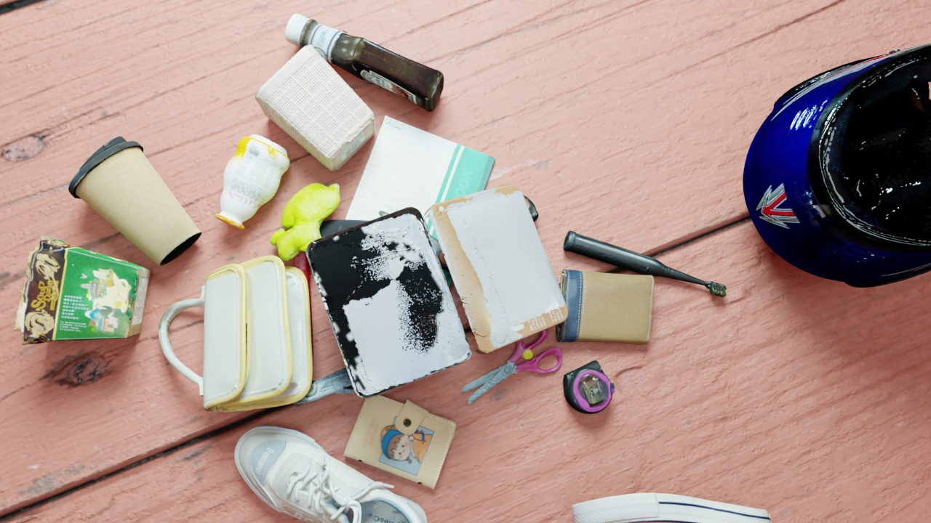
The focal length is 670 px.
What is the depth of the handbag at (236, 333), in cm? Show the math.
Edge pixels: (235, 263), (235, 411)
Actual span ≈ 16.6 cm
Span in pixels = 411 - 263 = 148 px
Depth = focal length · actual span / span in pixels = 670 · 16.6 / 148 = 75.1 cm
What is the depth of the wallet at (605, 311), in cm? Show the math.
Edge pixels: (556, 325), (651, 325)
Actual span ≈ 11.6 cm
Span in pixels = 651 - 556 = 95 px
Depth = focal length · actual span / span in pixels = 670 · 11.6 / 95 = 81.8 cm
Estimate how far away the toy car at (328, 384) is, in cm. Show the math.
Edge pixels: (295, 403), (354, 390)
Actual span ≈ 7.0 cm
Span in pixels = √((354 - 295)² + (403 - 390)²) = 60 px
Depth = focal length · actual span / span in pixels = 670 · 7.0 / 60 = 78.2 cm
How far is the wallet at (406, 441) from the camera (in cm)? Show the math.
Edge pixels: (355, 421), (446, 455)
Actual span ≈ 11.5 cm
Span in pixels = √((446 - 355)² + (455 - 421)²) = 97 px
Depth = focal length · actual span / span in pixels = 670 · 11.5 / 97 = 79.4 cm
